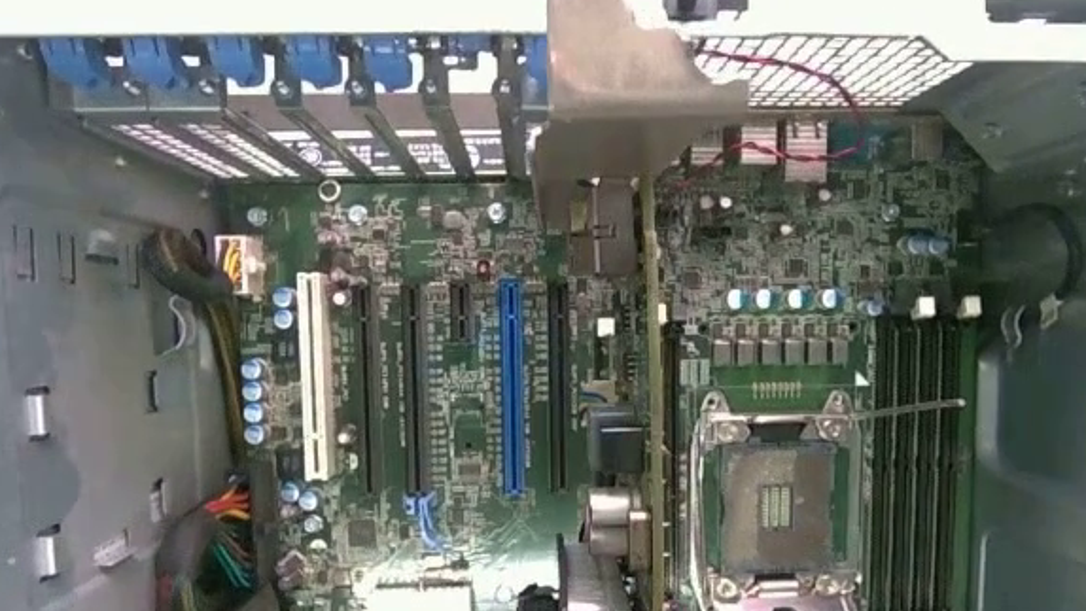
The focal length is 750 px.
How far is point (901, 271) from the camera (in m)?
0.324
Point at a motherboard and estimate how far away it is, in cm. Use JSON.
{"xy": [445, 381], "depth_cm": 31.9}
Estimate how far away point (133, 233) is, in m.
0.247
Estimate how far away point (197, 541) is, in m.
0.262
